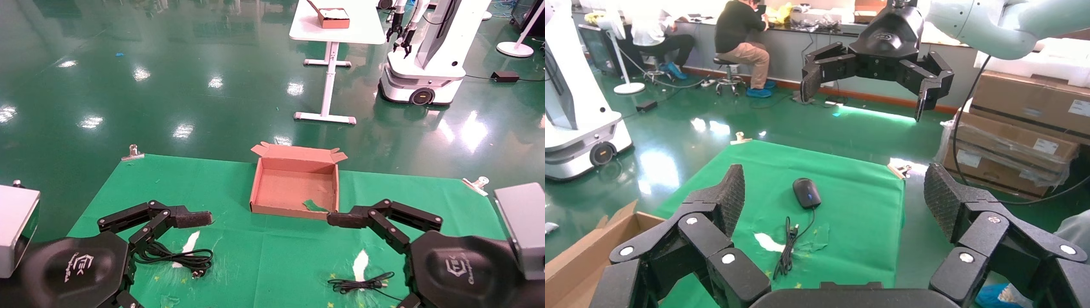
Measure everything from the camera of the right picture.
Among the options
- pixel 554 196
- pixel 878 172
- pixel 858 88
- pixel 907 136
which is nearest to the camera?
pixel 878 172

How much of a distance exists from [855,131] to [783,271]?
2.236m

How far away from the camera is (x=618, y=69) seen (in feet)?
12.738

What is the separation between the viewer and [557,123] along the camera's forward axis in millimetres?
2008

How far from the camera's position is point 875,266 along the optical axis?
584mm

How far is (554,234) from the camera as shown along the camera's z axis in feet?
5.335

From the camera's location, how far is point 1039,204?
6.086ft

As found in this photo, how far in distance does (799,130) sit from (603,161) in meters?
1.638

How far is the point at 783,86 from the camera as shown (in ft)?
12.012

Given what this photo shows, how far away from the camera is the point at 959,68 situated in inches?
110.33

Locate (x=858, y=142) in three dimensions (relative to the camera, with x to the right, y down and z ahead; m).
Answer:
(0.366, -0.101, 2.528)

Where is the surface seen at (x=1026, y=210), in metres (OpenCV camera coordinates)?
(1.366, 0.369, 1.810)

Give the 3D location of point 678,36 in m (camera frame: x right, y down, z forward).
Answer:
(-1.833, -1.558, 3.705)

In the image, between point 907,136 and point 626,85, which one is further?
point 626,85

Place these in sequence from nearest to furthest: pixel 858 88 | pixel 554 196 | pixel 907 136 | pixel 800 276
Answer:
pixel 800 276, pixel 554 196, pixel 907 136, pixel 858 88

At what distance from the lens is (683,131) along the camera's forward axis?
8.857 ft

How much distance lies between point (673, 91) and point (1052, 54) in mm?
3751

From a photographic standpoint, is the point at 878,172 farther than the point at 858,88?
No

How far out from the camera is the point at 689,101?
3275 millimetres

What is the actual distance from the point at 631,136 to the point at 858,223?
8.713ft

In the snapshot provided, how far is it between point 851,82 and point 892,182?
2.695m

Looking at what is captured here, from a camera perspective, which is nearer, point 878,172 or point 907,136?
point 878,172

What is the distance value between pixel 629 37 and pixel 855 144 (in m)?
3.420
